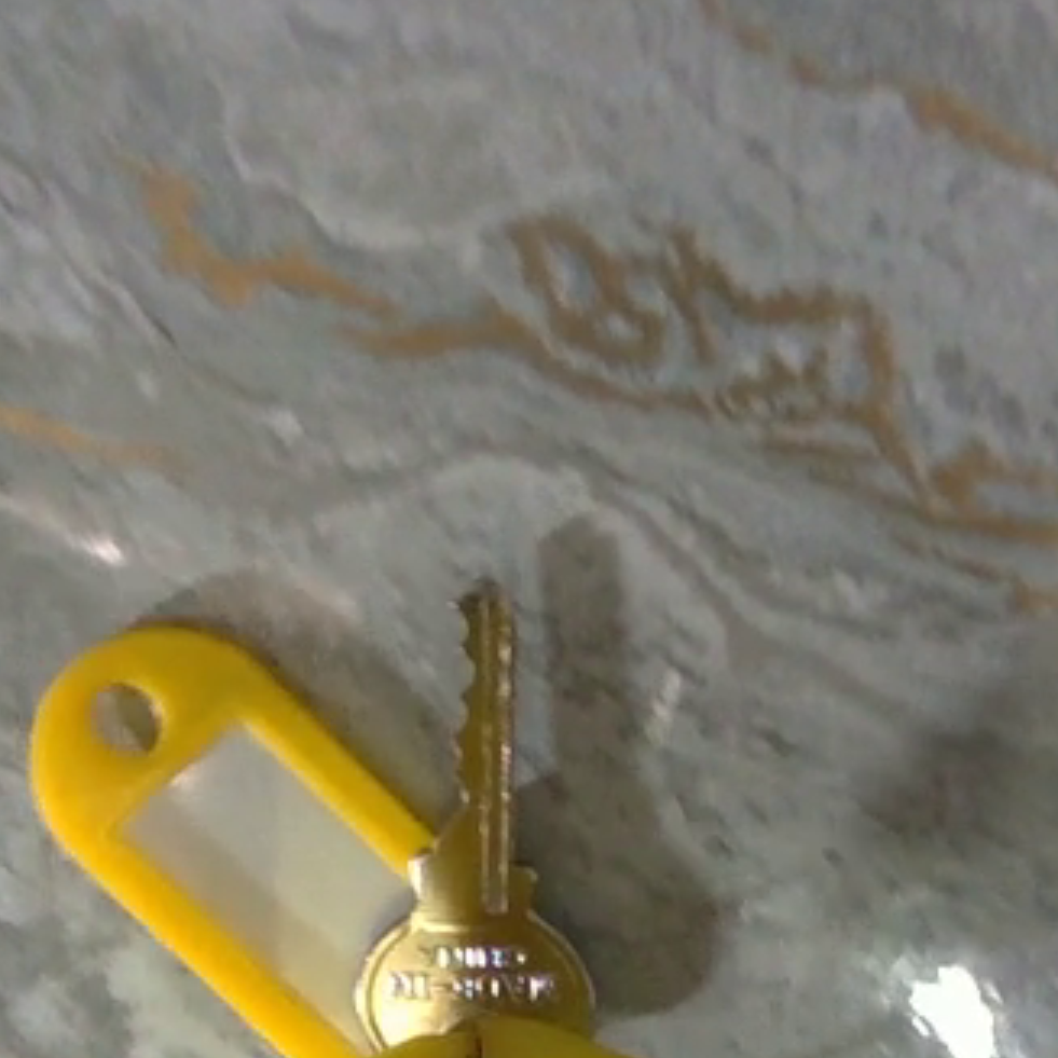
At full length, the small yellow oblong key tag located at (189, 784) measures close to 34 millimeters.
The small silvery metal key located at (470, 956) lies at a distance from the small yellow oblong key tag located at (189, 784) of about 26 millimeters.
